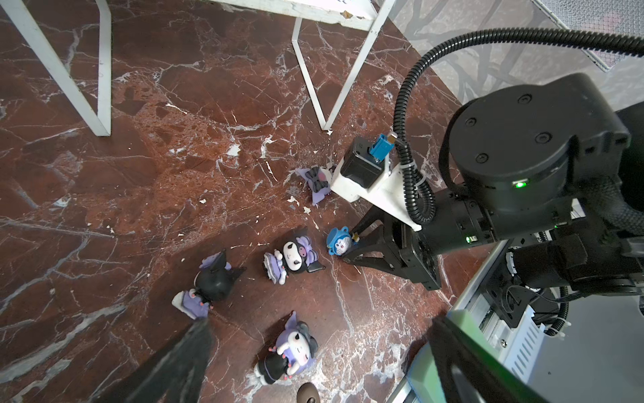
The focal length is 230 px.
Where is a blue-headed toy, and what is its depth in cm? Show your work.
Pixel: (340, 241)
Edges: (328, 249), (348, 231)
Size in the image = √((348 − 328)² + (249 − 231)²) = 27 px
True size ≈ 3.2 cm
Depth = focal length × true size / size in the image = 230 × 3.2 / 27 = 27.3 cm
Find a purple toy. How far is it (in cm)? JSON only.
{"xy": [291, 356], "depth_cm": 20.8}
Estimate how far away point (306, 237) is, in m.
0.254
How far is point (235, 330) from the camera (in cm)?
22.9
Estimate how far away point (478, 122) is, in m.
0.143
